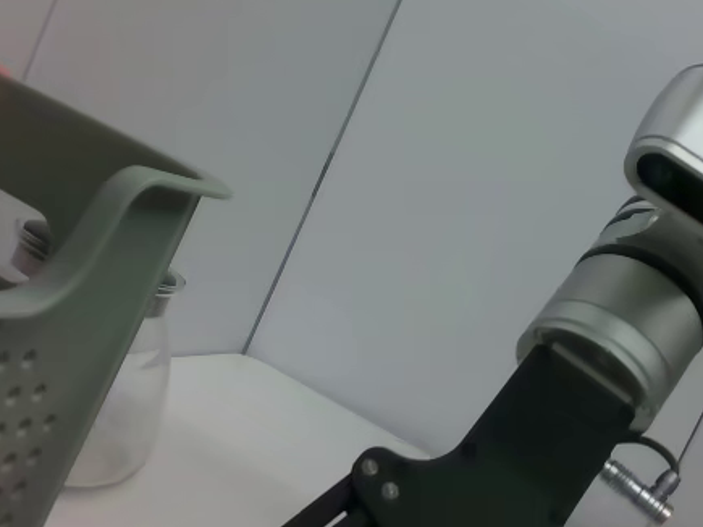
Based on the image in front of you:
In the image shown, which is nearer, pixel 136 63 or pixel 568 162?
pixel 136 63

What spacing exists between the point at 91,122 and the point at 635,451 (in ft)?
1.997

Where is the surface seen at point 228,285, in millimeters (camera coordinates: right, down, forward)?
(-104, 19, 841)

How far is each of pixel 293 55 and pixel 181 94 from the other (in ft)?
0.425

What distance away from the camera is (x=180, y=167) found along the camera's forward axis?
31.8 cm

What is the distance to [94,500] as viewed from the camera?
0.510 m

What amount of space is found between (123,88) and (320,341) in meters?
0.354

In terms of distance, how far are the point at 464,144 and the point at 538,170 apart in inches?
2.74

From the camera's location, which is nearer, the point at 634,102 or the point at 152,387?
the point at 152,387

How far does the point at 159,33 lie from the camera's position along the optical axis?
2.044ft

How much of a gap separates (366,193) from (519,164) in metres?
0.141

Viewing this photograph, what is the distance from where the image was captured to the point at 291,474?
0.662 meters

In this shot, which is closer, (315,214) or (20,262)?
(20,262)

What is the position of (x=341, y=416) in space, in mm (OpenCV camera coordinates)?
(-8, 133, 852)

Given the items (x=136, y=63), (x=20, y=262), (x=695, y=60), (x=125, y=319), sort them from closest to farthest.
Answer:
(x=125, y=319) → (x=20, y=262) → (x=136, y=63) → (x=695, y=60)

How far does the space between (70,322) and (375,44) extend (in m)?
0.662

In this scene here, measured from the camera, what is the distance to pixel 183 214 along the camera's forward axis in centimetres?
27.8

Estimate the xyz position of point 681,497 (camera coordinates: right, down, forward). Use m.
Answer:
(0.269, 0.191, 0.796)

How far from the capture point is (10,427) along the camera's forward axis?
0.255m

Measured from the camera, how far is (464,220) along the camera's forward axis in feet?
2.816

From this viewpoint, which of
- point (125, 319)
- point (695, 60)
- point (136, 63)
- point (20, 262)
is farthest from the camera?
point (695, 60)

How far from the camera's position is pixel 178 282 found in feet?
1.757

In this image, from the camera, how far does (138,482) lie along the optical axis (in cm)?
55.1
